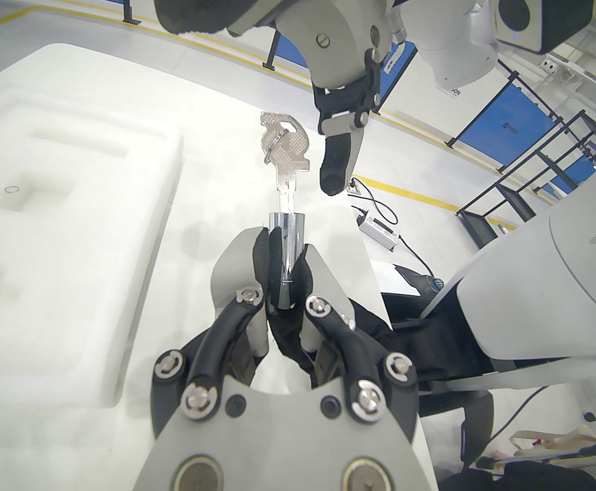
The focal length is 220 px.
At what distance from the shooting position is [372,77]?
129 mm

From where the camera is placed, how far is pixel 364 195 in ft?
5.360

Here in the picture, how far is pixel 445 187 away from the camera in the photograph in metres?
2.275

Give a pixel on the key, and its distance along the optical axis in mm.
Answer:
(285, 149), 109 mm

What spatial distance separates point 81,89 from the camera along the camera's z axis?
311 mm

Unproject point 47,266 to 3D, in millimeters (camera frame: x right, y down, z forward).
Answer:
(-173, 12, 151)

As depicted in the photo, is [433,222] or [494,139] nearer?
[433,222]

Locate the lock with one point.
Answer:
[287, 232]

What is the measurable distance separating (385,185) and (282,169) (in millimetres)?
1974

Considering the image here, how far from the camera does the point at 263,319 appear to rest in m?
0.086

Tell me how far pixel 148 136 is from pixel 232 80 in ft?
7.288

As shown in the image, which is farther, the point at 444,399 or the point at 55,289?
the point at 444,399

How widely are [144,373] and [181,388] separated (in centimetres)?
14.0

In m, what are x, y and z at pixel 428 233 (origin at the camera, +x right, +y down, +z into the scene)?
(1.088, -0.122, 1.657)

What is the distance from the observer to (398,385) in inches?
2.55

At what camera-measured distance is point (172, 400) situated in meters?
0.061

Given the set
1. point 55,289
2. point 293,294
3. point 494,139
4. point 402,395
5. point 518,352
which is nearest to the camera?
point 402,395

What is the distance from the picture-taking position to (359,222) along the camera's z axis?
1384 millimetres

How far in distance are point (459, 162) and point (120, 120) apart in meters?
3.898
